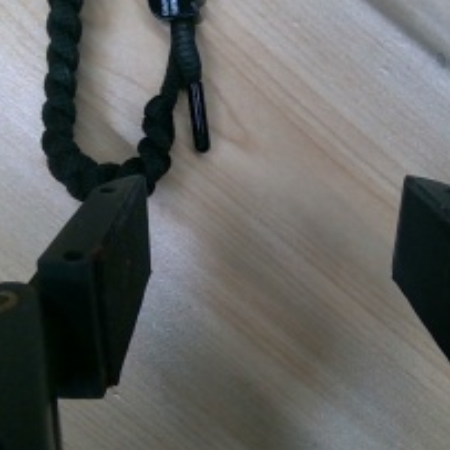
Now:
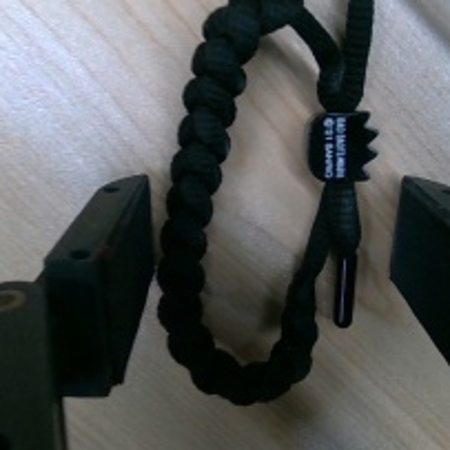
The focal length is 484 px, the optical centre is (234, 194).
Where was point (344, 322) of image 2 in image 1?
[202, 147]
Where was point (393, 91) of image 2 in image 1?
out of view
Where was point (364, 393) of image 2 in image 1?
[236, 220]
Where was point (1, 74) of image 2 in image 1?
out of view
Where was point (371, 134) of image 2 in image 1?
out of view
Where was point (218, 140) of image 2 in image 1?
out of view
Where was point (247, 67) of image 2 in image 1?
out of view
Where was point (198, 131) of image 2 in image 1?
out of view
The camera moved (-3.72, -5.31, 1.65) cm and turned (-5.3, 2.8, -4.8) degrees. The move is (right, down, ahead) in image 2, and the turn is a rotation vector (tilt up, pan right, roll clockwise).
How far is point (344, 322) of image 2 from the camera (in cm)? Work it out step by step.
In image 1: (202, 147)
Lens distortion: small
Corrected for the turn = (202, 147) rotated by (5.3, -2.8, 4.8) degrees = (184, 97)
Disparity in y = 97 - 322 = -225 px
Pixels from centre = 97 - 194 = -97 px
Depth = (focal length * move down - pixels from centre * move ahead) / disparity = (484 * (-5.31) - (-97) * 1.65) / (-225) = (-2570.04 - (-160.05)) / (-225) = -2409.99 / (-225) = 10.7 cm
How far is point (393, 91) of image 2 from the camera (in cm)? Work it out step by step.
In image 1: out of view, so can't triangulate
Estimated depth: about 10.0 cm
